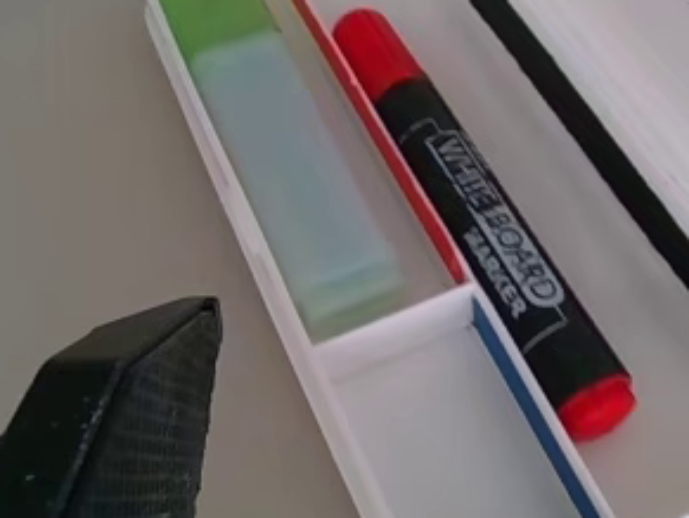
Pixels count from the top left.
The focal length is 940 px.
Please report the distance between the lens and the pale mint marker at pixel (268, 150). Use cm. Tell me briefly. The distance from the camera to the pale mint marker at pixel (268, 150) is 22.0 cm.
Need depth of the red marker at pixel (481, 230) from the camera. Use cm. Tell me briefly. The range from the camera to the red marker at pixel (481, 230) is 20.2 cm.
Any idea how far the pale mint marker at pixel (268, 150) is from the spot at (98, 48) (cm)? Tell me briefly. Straight-line distance, the pale mint marker at pixel (268, 150) to the spot at (98, 48): 7.6 cm.
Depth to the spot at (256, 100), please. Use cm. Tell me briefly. The depth of the spot at (256, 100) is 22.8 cm.
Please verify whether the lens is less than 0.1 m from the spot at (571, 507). nope
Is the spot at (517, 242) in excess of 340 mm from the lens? nope
